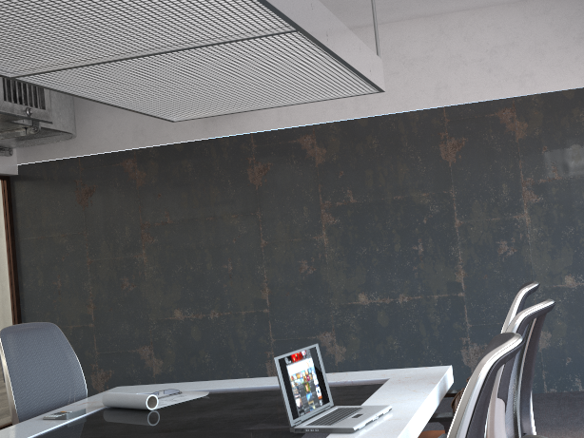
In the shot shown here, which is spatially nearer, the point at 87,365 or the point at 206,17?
the point at 206,17

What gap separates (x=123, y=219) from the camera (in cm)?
825

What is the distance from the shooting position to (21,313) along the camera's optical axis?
8.58 metres

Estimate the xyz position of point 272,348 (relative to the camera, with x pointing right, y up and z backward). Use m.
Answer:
(-0.17, -1.19, -7.78)

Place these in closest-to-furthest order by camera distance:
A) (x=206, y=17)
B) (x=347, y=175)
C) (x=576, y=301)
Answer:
(x=206, y=17)
(x=576, y=301)
(x=347, y=175)

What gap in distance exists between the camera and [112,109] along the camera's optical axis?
8.29 metres

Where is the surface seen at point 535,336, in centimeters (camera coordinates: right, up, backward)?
(87, -42, -298)

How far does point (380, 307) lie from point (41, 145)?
3.75m

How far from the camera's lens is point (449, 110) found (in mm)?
7299

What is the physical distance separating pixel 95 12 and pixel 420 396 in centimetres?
199

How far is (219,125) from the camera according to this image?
7954 mm

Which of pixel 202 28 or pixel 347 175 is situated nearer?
pixel 202 28

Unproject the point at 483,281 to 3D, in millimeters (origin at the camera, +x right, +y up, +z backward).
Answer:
(1655, -542, -7202)

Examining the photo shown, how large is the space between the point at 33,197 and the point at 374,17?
190 inches

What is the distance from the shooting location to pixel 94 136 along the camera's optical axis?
835 centimetres

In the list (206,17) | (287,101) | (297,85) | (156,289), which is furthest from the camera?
(156,289)

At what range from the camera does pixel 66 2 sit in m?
2.85

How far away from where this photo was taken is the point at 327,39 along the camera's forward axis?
373 centimetres

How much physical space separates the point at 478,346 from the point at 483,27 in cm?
277

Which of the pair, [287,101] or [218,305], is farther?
[218,305]

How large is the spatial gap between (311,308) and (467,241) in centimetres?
154

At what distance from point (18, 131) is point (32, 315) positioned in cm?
212

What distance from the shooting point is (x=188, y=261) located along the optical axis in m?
8.04
